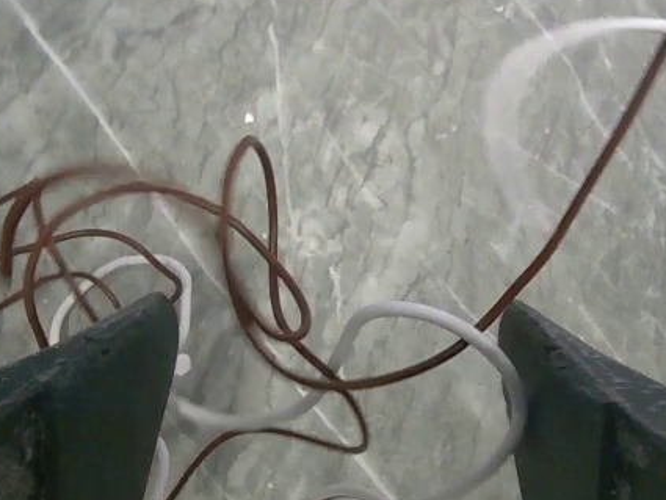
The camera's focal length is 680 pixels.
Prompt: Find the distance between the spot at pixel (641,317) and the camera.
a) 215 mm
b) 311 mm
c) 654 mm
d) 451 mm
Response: b

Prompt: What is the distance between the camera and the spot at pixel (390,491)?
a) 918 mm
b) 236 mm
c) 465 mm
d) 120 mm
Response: b

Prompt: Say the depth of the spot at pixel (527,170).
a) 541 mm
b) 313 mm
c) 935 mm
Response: b

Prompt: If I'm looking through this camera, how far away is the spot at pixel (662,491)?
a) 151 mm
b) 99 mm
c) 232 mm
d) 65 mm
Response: d

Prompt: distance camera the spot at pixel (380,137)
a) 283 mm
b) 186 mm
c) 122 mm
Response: a

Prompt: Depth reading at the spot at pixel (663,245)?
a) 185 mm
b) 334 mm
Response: b

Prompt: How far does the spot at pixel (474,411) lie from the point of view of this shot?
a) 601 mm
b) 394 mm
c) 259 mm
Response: c

